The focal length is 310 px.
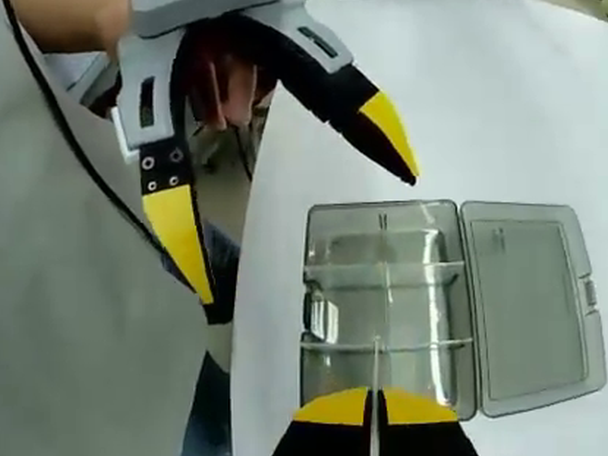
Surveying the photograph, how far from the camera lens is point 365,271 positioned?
0.826 ft

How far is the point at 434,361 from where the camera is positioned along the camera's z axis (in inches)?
8.19

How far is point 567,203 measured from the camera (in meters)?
0.229

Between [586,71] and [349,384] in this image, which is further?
[586,71]

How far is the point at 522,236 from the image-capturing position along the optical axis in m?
0.211

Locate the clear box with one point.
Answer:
[387, 310]

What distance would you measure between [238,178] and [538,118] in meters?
1.267

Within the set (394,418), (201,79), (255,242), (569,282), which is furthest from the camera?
(255,242)

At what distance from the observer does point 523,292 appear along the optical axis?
0.196 meters

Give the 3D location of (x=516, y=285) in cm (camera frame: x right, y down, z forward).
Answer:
(16.6, 4.4, 19.9)

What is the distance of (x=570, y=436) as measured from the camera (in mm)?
138

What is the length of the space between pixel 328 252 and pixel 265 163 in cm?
13.5

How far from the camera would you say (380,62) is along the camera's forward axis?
387 millimetres

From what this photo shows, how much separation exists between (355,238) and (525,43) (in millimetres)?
470

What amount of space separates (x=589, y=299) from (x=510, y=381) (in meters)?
0.100

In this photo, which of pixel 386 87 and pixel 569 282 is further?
pixel 386 87

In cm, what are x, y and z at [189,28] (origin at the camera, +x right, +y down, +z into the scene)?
(-6.0, -9.6, 12.1)

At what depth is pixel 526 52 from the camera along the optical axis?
0.348 metres
